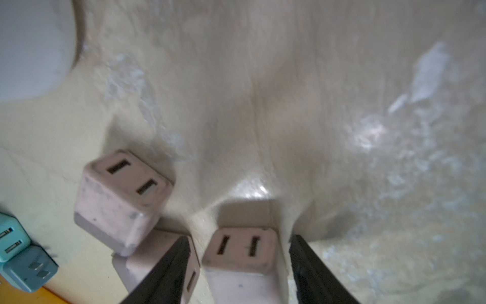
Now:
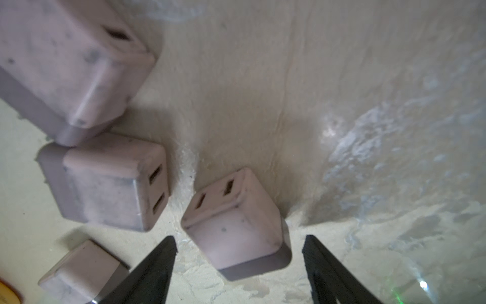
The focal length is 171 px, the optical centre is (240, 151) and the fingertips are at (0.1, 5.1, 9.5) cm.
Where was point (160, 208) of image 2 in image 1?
[193, 283]
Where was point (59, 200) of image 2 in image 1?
[126, 286]
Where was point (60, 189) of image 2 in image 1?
[126, 280]
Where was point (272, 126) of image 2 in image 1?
[266, 212]
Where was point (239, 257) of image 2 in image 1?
out of view
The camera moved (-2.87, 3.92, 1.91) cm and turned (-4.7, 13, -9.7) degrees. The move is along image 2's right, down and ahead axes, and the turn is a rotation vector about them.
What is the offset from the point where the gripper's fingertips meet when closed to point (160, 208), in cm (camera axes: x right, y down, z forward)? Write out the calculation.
Match in image 1: (193, 283)
Lens distortion: small, but non-square pixels can throw off triangulation
Estimated depth ≈ 9.6 cm
Right of the camera ≈ -4.5 cm
Down from the camera ≈ 3.0 cm
Offset = (right, down, depth) - fingertips = (-4.5, 3.0, 9.6) - (0.1, 5.1, 9.5) = (-4.6, -2.1, 0.1) cm
Is that point where the fingertips would close? no
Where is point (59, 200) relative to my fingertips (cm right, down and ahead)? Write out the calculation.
Match in image 1: (126, 286)
Lens distortion: small, but non-square pixels can throw off triangulation
Estimated depth ≈ 8.1 cm
Right of the camera = (x - centre x) * depth / focal length = (59 - 240) * 8.1 / 171 = -8.6 cm
Down from the camera = (y - centre y) * depth / focal length = (200 - 151) * 8.1 / 171 = 2.3 cm
Offset = (right, down, depth) - fingertips = (-8.6, 2.3, 8.1) - (0.1, 5.1, 9.5) = (-8.7, -2.8, -1.4) cm
Is that point where the fingertips would close? no
